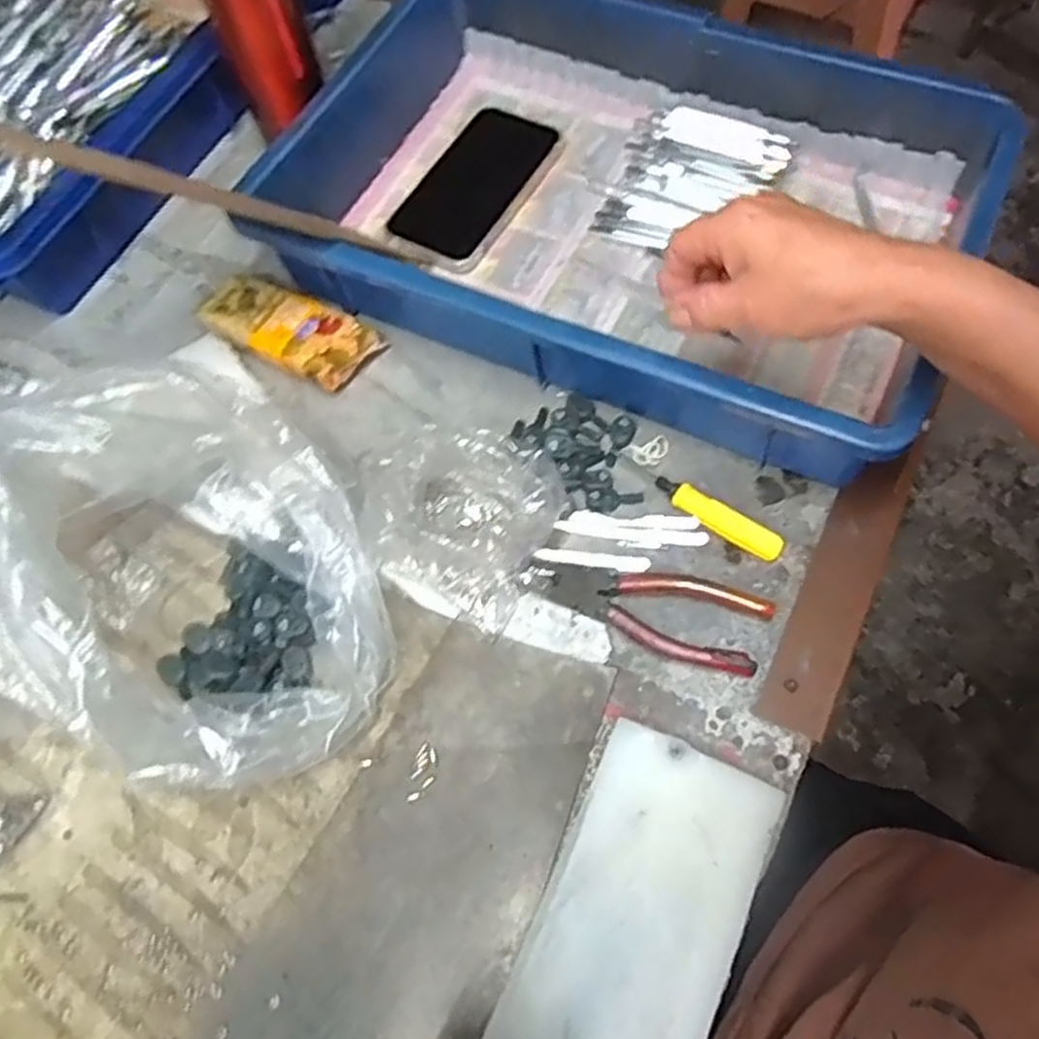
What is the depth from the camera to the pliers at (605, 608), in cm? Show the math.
Edges: (548, 596), (748, 655)
Actual size parallel to the image plane ≈ 11.9 cm
Size in pixels = sqrt((748 - 548)^2 + (655 - 596)^2) = 209 px
Focal length ≈ 770 px
Depth = focal length * actual size / size in pixels = 770 * 11.9 / 209 = 43.8 cm
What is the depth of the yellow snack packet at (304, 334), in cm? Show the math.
Edges: (213, 292), (366, 365)
Actual size parallel to the image plane ≈ 11.3 cm
Size in pixels = sqrt((366 - 213)^2 + (365 - 292)^2) = 170 px
Depth = focal length * actual size / size in pixels = 770 * 11.3 / 170 = 51.2 cm
